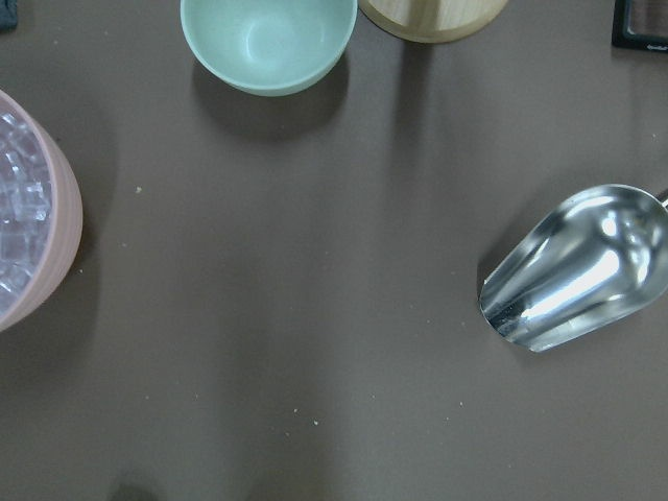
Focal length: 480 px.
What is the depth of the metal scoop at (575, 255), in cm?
36.6
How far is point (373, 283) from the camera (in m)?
0.401
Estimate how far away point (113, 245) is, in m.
0.411
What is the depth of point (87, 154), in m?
0.419
